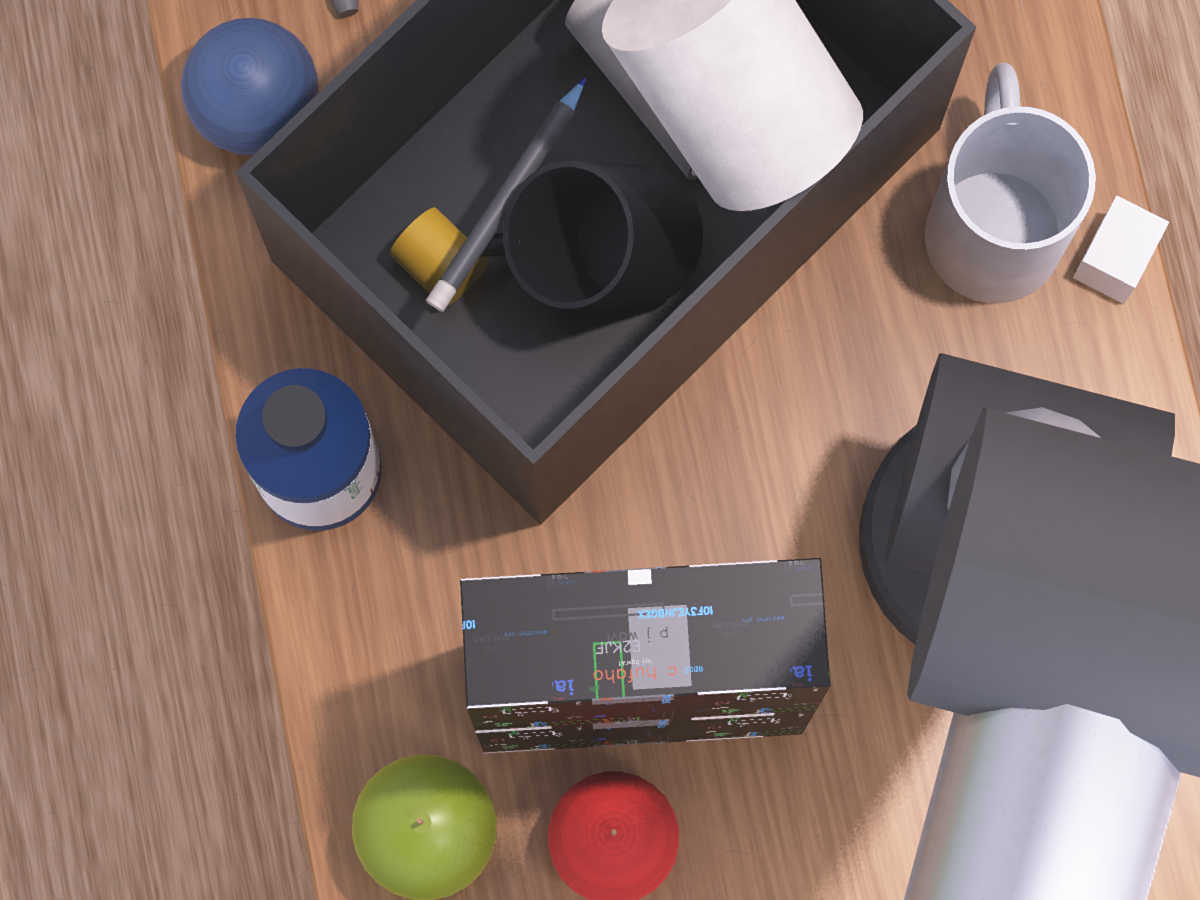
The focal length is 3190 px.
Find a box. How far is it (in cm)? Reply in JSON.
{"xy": [644, 654], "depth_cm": 142.7}
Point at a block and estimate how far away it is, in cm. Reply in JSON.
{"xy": [1120, 250], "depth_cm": 164.2}
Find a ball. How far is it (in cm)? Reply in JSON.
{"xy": [246, 83], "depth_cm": 162.4}
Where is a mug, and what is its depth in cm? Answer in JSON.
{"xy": [1008, 198], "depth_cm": 168.0}
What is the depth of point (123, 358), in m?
2.306
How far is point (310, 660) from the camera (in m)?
1.638
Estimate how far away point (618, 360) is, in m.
1.665
